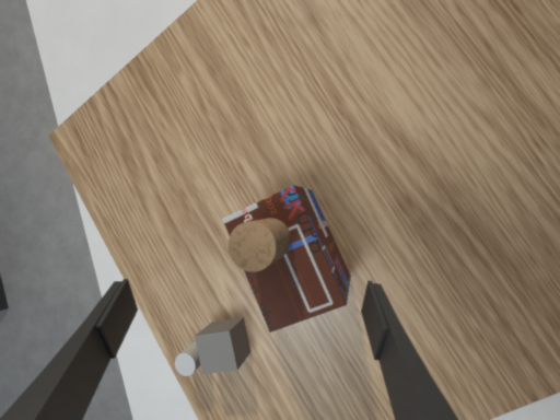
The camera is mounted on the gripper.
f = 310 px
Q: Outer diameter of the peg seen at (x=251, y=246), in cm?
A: about 2.3cm
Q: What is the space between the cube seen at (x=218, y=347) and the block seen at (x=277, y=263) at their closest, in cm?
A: about 4.6cm
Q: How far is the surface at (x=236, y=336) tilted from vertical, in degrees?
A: about 0 deg
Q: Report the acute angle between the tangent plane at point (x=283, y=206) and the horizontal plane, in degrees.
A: about 0 deg
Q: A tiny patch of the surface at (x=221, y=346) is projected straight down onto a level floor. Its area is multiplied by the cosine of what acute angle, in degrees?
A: about 0 deg
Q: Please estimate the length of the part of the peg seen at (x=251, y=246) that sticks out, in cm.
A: about 3.1cm
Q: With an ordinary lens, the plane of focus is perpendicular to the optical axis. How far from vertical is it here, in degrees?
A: about 75 deg
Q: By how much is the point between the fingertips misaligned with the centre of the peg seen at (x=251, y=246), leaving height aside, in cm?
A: about 1.7cm
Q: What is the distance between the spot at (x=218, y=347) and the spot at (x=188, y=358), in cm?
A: about 3.0cm
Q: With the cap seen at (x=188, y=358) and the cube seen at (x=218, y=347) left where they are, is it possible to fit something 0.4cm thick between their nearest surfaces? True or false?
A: true
